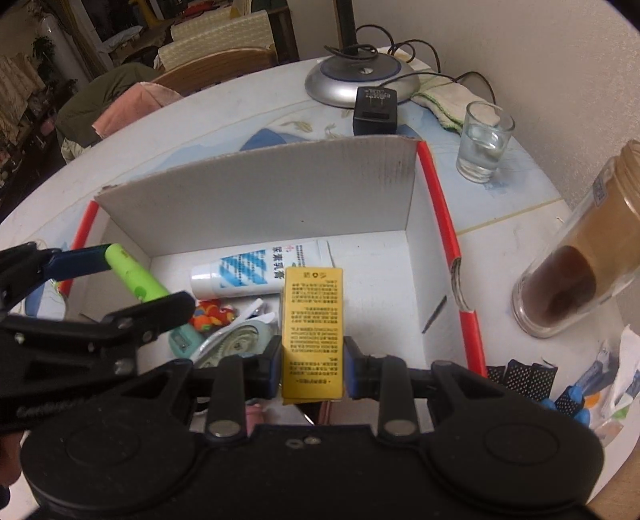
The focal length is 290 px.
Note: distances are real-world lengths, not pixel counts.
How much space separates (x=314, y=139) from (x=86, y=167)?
47.5 cm

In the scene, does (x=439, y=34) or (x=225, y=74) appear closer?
(x=439, y=34)

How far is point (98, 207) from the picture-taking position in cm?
21.4

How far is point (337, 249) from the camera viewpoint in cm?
27.3

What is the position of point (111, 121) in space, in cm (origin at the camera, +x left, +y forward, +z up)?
(45.5, 49.1, 34.2)

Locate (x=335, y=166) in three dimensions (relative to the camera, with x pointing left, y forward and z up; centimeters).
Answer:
(-1.6, 20.4, 7.7)

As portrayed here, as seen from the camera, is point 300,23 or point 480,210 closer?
point 480,210

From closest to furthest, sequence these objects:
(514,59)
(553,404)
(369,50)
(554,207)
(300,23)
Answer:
(553,404) → (554,207) → (514,59) → (369,50) → (300,23)

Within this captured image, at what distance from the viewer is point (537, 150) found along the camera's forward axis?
33.1cm

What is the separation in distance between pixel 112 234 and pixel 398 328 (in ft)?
0.89

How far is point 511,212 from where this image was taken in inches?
10.42

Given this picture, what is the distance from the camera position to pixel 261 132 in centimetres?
37.6

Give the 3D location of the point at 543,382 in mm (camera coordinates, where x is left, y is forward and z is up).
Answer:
(-183, 173, -87)

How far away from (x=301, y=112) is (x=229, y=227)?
0.23 m

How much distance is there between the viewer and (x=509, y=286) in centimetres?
23.1

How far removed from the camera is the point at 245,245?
0.29 metres

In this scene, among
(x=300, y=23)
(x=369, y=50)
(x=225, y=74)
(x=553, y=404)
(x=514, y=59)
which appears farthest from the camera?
(x=300, y=23)

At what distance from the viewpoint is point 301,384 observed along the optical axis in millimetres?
124

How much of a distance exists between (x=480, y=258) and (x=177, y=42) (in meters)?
1.98

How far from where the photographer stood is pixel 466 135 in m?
0.26

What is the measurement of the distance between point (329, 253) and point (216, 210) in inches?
4.20

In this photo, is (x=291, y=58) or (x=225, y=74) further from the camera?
(x=291, y=58)

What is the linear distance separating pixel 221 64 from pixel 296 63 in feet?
0.66
